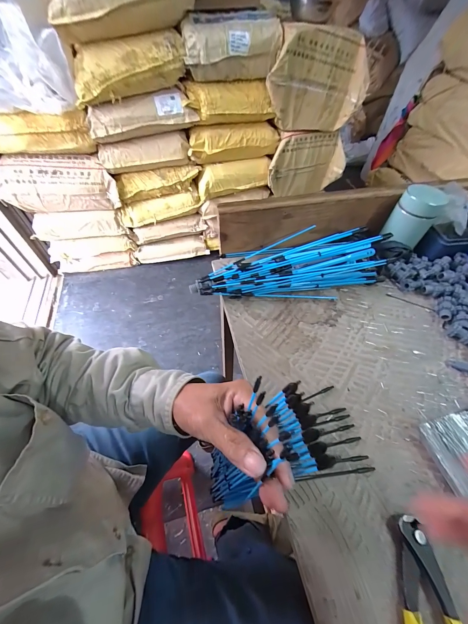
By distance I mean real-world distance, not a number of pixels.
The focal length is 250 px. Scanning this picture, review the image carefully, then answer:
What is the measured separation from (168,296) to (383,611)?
128.3 cm

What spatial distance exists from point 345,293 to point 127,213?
120.1cm

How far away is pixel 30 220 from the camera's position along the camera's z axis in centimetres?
114.4

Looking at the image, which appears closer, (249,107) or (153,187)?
(249,107)

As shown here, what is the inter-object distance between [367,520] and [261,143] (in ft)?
4.366

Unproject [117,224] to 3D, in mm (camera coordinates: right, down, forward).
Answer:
(-598, -450, 1262)

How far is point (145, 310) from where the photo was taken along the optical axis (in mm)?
1298

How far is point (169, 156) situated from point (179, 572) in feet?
4.186

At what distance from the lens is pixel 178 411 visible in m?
0.222

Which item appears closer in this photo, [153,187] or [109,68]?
[109,68]

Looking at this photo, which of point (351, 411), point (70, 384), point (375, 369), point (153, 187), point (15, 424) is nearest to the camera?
point (15, 424)

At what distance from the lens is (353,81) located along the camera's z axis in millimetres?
1012

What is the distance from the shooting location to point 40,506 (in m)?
0.196

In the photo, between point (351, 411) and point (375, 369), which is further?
point (375, 369)

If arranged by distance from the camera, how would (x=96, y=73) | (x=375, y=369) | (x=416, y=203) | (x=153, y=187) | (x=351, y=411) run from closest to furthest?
(x=351, y=411), (x=375, y=369), (x=416, y=203), (x=96, y=73), (x=153, y=187)

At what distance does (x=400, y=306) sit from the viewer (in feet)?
1.308

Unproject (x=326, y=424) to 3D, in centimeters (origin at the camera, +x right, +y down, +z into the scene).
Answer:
(10.7, 13.0, 28.5)

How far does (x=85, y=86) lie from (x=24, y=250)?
2.645 ft

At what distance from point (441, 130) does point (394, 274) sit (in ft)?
5.719

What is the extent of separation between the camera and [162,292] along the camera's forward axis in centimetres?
136.3

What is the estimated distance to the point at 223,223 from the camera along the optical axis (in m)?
0.393

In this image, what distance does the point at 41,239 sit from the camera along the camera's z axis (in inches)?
47.01

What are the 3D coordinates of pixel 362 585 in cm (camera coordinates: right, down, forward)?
(11.1, 23.5, 21.2)
